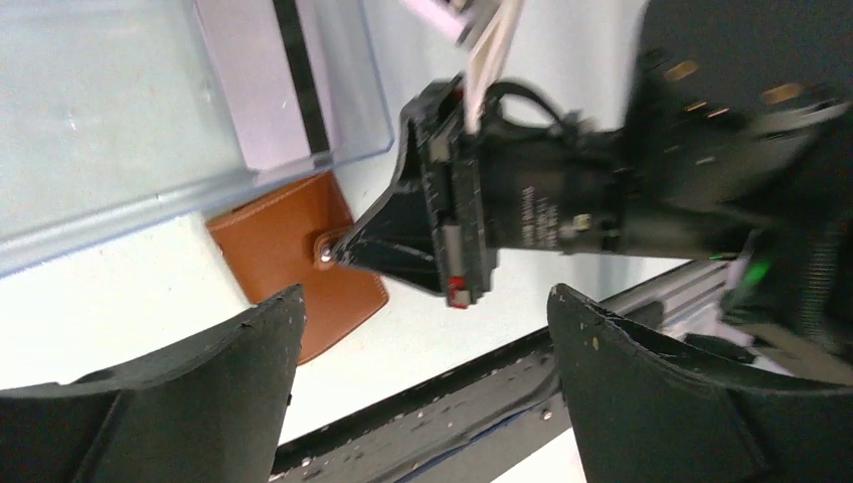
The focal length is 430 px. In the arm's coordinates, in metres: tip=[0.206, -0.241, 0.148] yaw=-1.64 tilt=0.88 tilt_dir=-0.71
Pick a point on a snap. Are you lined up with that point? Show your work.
Snap: pixel (325, 253)
Spot straight below the gripper: (297, 238)
Error right in the image ≈ 0.015 m
Error up in the image ≈ -0.011 m
Image right, in the arm's axes = (cos(yaw), sin(yaw)) = (cos(-1.64), sin(-1.64)) = (-0.069, -0.998)
Image up, in the arm's axes = (-sin(yaw), cos(yaw)) = (0.998, -0.069)
Move = error right · image right + error up · image up = 0.015 · (-0.069, -0.998) + (-0.011) · (0.998, -0.069) = (-0.012, -0.014) m
Target = tip + move = (0.206, -0.241) + (-0.012, -0.014) = (0.194, -0.255) m
Distance to move = √((-0.012)² + (-0.014)²) = 0.018 m
Lined up (within 0.02 m)? 0.018 < 0.02, so yes
